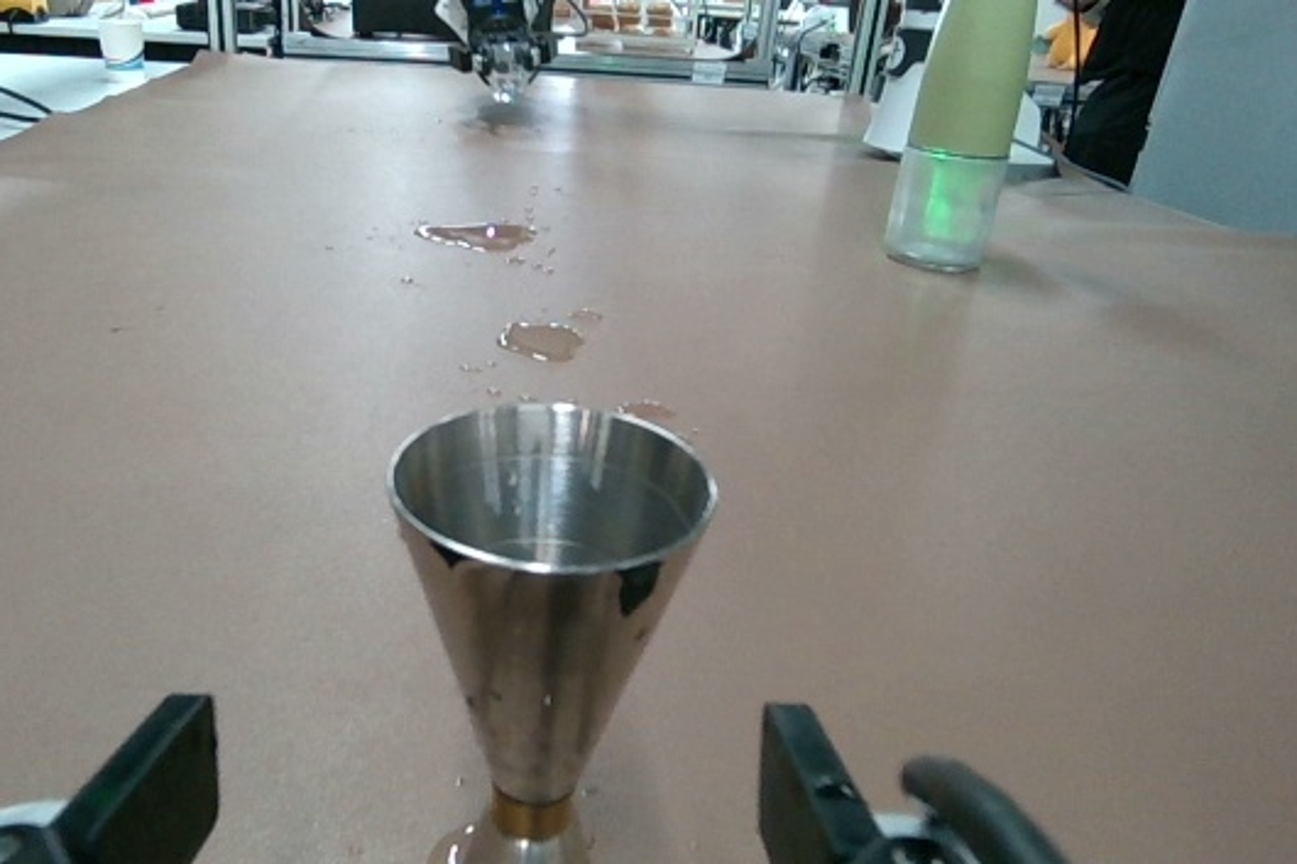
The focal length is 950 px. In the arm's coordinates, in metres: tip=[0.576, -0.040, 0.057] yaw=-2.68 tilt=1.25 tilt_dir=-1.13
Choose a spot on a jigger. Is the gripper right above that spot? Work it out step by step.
Jigger: pixel (546, 652)
Spot straight below the gripper: (487, 804)
Offset right in the picture ≈ 0.009 m
Offset up in the picture ≈ -0.023 m, after correcting for the viewing angle (in raw pixels, the point is above the landing spot)
Picture right, in the arm's axes = (cos(yaw), sin(yaw)) = (cos(-2.68), sin(-2.68)) = (-0.895, -0.445)
Picture up, in the arm's axes = (-sin(yaw), cos(yaw)) = (0.445, -0.895)
Move = offset right × picture right + offset up × picture up = 0.009 × (-0.895, -0.445) + (-0.023) × (0.445, -0.895) = (-0.018, 0.017) m
Goal = tip + move = (0.576, -0.040) + (-0.018, 0.017) = (0.558, -0.023) m
Length of the move = √((-0.018)² + 0.017²) = 0.025 m
Lined up (within 0.02 m)? 0.025 ≥ 0.02, so no
